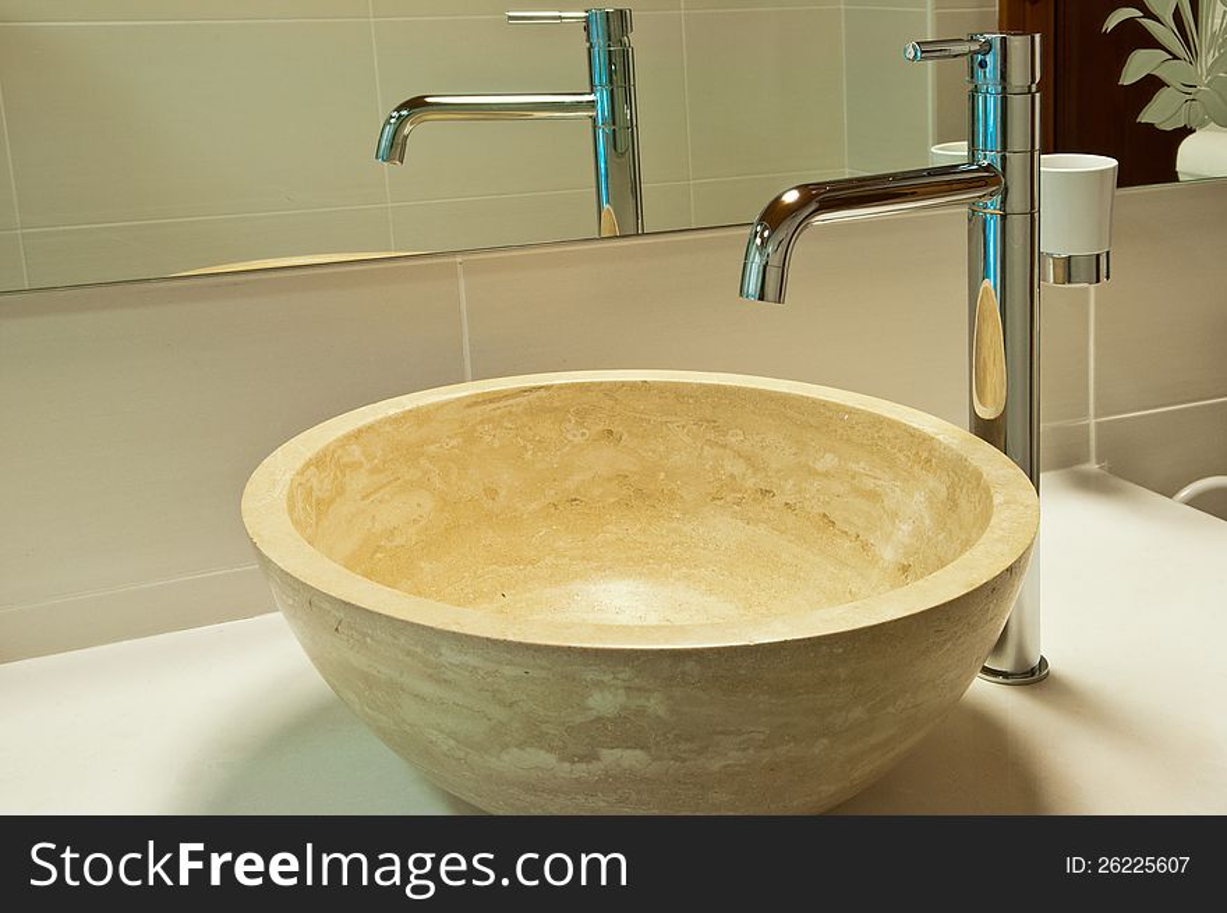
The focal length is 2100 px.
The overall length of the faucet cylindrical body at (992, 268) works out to 35.9 cm.
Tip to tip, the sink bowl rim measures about 38.7 cm.
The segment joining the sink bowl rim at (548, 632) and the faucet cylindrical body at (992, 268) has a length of 38.1 cm.
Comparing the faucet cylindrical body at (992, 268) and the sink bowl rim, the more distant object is the faucet cylindrical body.
